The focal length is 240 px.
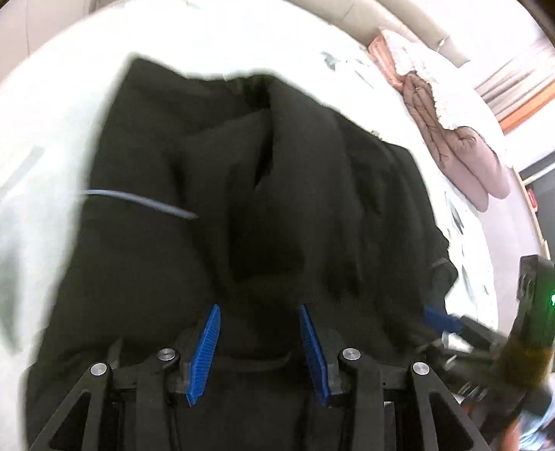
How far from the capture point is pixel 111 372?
53 mm

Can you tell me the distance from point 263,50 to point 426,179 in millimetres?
503

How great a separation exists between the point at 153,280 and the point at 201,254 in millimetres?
36

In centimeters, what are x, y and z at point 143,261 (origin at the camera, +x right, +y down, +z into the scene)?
(-8.3, 2.1, 12.9)

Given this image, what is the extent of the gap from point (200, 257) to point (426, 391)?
14.1 cm

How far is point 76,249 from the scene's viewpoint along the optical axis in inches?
4.52

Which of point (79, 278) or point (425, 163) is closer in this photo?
point (79, 278)

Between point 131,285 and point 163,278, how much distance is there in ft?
0.070

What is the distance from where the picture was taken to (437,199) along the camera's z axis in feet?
1.705

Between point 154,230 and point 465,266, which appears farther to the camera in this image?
point 465,266

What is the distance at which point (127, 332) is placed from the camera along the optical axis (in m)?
0.107

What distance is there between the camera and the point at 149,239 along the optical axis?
0.449ft

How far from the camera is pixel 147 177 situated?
0.495ft

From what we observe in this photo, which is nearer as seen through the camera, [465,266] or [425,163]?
[465,266]

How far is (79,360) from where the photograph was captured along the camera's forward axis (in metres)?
0.084

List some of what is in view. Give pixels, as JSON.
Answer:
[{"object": "thin cord", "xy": [143, 202]}, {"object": "white bedsheet", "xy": [228, 35]}, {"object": "large black garment", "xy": [228, 185]}, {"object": "pink-brown quilted jacket", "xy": [454, 139]}]

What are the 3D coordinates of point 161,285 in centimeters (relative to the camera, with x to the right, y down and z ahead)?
(-7.0, 3.5, 12.8)

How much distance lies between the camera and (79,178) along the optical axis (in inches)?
5.98
